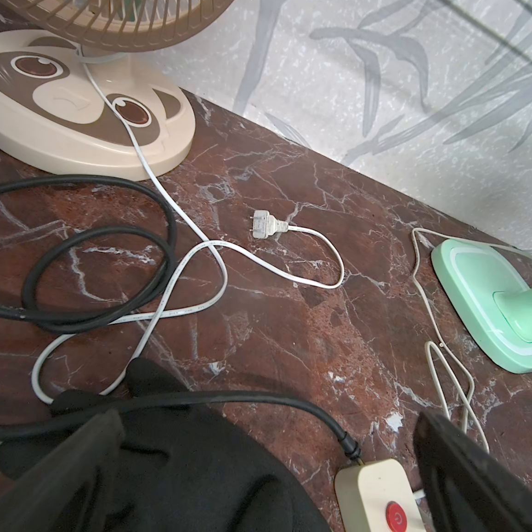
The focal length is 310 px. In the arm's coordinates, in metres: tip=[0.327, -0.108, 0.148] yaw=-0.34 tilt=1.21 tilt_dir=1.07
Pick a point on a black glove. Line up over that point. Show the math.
Black glove: at (196, 477)
Spot straight below the gripper: (180, 481)
Error right in the image ≈ 0.009 m
Error up in the image ≈ 0.003 m
Image right, in the arm's axes = (cos(yaw), sin(yaw)) = (cos(-0.34), sin(-0.34)) = (0.943, -0.333)
Image up, in the arm's axes = (-sin(yaw), cos(yaw)) = (0.333, 0.943)
Move = error right × image right + error up × image up = 0.009 × (0.943, -0.333) + 0.003 × (0.333, 0.943) = (0.009, 0.000) m
Target = tip + move = (0.327, -0.108) + (0.009, 0.000) = (0.336, -0.108) m
Length of the move = √(0.009² + 0.000²) = 0.009 m
Lined up to begin with (within 0.02 m)? 0.009 < 0.02, so yes
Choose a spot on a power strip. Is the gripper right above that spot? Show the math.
Power strip: at (374, 494)
Spot straight below the gripper: (180, 481)
Error right in the image ≈ 0.130 m
Error up in the image ≈ -0.002 m
Image right, in the arm's axes = (cos(yaw), sin(yaw)) = (cos(-0.34), sin(-0.34)) = (0.943, -0.333)
Image up, in the arm's axes = (-sin(yaw), cos(yaw)) = (0.333, 0.943)
Move = error right × image right + error up × image up = 0.130 × (0.943, -0.333) + (-0.002) × (0.333, 0.943) = (0.122, -0.045) m
Target = tip + move = (0.327, -0.108) + (0.122, -0.045) = (0.449, -0.153) m
Length of the move = √(0.122² + (-0.045)²) = 0.130 m
Lined up (within 0.02 m)? 0.130 ≥ 0.02, so no
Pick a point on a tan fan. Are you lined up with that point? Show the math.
Tan fan: at (49, 92)
Spot straight below the gripper: (180, 481)
Error right in the image ≈ -0.178 m
Error up in the image ≈ 0.275 m
Image right, in the arm's axes = (cos(yaw), sin(yaw)) = (cos(-0.34), sin(-0.34)) = (0.943, -0.333)
Image up, in the arm's axes = (-sin(yaw), cos(yaw)) = (0.333, 0.943)
Move = error right × image right + error up × image up = -0.178 × (0.943, -0.333) + 0.275 × (0.333, 0.943) = (-0.076, 0.319) m
Target = tip + move = (0.327, -0.108) + (-0.076, 0.319) = (0.251, 0.211) m
Length of the move = √((-0.076)² + 0.319²) = 0.328 m
Lined up (within 0.02 m)? 0.328 ≥ 0.02, so no
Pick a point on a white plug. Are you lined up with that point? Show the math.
White plug: at (267, 224)
Spot straight below the gripper: (180, 481)
Error right in the image ≈ 0.050 m
Error up in the image ≈ 0.214 m
Image right, in the arm's axes = (cos(yaw), sin(yaw)) = (cos(-0.34), sin(-0.34)) = (0.943, -0.333)
Image up, in the arm's axes = (-sin(yaw), cos(yaw)) = (0.333, 0.943)
Move = error right × image right + error up × image up = 0.050 × (0.943, -0.333) + 0.214 × (0.333, 0.943) = (0.118, 0.185) m
Target = tip + move = (0.327, -0.108) + (0.118, 0.185) = (0.445, 0.077) m
Length of the move = √(0.118² + 0.185²) = 0.219 m
Lined up (within 0.02 m)? 0.219 ≥ 0.02, so no
